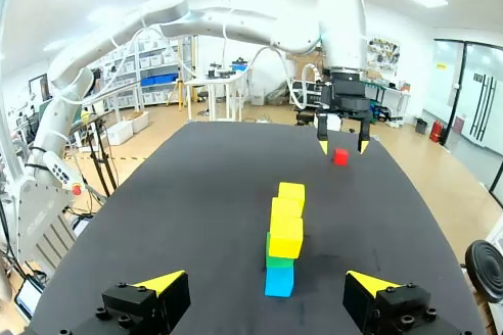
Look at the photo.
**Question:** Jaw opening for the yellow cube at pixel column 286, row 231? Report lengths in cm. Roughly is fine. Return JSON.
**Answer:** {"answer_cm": 3}

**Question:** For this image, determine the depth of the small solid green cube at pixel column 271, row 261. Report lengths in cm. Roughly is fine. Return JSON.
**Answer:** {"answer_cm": 23}

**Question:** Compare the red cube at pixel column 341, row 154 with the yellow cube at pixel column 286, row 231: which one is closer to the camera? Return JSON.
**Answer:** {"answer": "yellow cube"}

